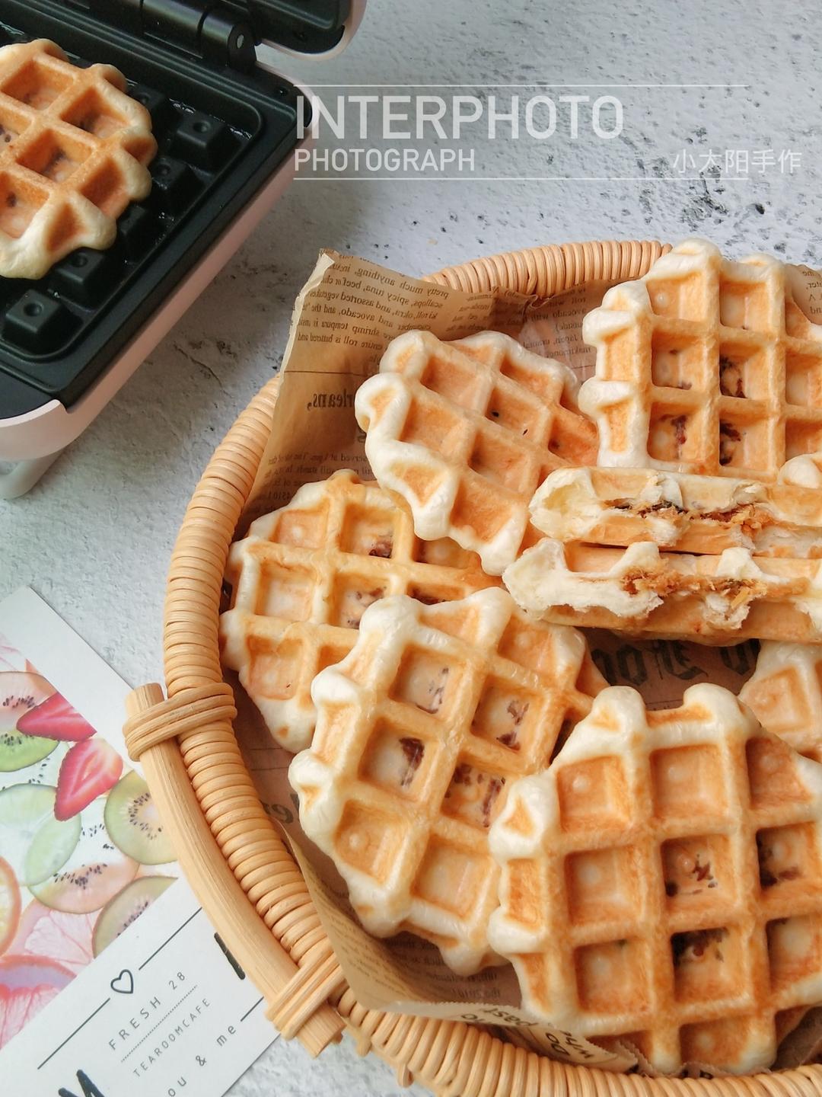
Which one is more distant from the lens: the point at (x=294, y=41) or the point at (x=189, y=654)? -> I think the point at (x=294, y=41).
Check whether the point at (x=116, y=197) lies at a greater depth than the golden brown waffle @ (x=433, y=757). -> Yes
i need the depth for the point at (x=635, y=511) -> I'd estimate 39.1 cm.
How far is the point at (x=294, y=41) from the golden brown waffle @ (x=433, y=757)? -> 24.7 cm
